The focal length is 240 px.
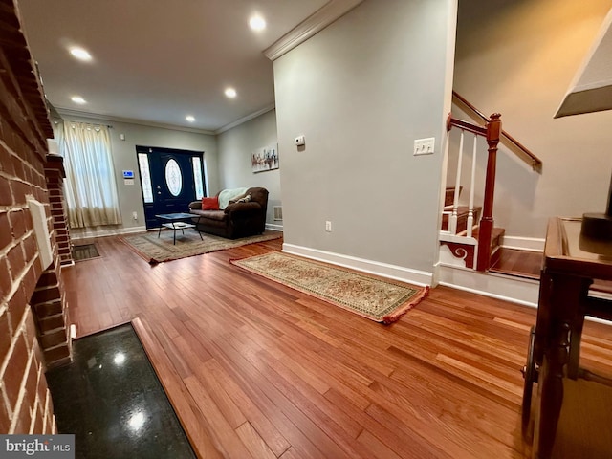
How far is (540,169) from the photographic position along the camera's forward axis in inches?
87.5

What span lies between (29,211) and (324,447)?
111 cm

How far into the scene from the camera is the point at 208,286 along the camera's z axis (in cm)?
214

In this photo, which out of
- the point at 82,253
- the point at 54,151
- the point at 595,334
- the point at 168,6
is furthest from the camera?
the point at 82,253

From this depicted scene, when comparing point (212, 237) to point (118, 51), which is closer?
point (118, 51)

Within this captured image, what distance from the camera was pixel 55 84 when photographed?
11.1ft

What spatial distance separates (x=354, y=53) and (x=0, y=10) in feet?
7.61

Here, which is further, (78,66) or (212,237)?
(212,237)

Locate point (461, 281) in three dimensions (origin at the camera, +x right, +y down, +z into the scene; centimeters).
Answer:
(123, 41, 190)

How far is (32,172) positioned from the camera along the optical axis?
0.86 m

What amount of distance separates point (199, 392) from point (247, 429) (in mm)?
294

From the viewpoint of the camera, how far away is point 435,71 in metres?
1.74

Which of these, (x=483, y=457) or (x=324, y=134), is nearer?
(x=483, y=457)

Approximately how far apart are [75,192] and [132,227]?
1.11 metres

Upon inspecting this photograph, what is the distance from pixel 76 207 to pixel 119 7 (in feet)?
12.6

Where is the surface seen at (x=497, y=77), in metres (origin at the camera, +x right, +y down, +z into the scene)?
(1.85, -1.47, 2.33)

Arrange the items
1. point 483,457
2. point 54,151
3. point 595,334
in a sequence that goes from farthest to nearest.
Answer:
point 54,151 > point 595,334 > point 483,457

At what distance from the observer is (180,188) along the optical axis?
5.89m

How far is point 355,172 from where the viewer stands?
2316 millimetres

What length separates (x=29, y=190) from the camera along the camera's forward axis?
2.37 ft

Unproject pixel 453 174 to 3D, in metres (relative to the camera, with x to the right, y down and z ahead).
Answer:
(1.65, -0.61, 2.70)

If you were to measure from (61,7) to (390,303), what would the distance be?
361 centimetres

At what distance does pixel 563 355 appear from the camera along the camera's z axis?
588 millimetres
